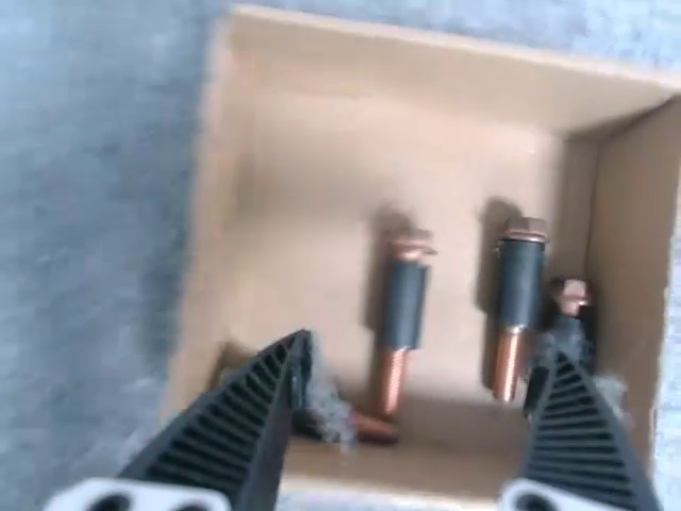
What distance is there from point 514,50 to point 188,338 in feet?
0.462

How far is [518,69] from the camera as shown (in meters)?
0.164

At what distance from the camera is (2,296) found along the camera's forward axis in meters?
0.197

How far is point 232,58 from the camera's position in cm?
17.2

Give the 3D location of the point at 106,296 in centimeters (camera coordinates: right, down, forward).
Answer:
(-10.1, 1.7, 19.9)

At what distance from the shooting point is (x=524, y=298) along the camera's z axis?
0.621 ft

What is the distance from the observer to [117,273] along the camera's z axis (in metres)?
0.199

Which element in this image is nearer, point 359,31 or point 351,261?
point 359,31

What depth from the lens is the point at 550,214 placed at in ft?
0.674

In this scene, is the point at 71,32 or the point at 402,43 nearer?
the point at 402,43

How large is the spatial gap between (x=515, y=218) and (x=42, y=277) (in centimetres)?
19.6

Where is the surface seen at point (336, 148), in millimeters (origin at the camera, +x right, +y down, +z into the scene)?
(-7, -46, 203)

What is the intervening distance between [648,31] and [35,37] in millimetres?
266

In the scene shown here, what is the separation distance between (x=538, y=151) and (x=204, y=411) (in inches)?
6.86

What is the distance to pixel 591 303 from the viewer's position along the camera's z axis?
0.192 meters

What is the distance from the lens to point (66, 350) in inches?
7.76

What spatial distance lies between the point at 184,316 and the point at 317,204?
75 mm

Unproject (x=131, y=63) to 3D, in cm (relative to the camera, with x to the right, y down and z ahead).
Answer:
(-9.3, -8.1, 20.4)

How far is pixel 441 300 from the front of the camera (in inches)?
7.97

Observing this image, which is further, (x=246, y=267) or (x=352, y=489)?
(x=246, y=267)

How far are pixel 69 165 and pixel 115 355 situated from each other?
81 millimetres
